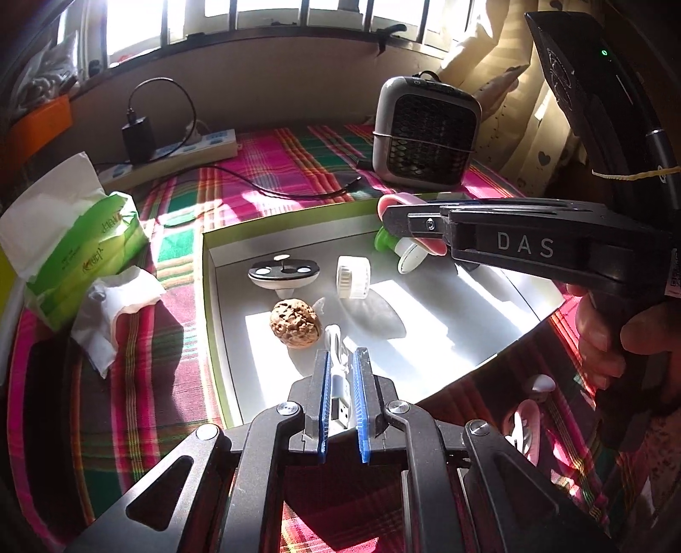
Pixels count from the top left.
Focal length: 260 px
- larger camera distance the walnut or the white cap @ (353, 273): The white cap
- grip width for the walnut: 2.5 centimetres
- object width the white cap @ (353, 273): 2.0 centimetres
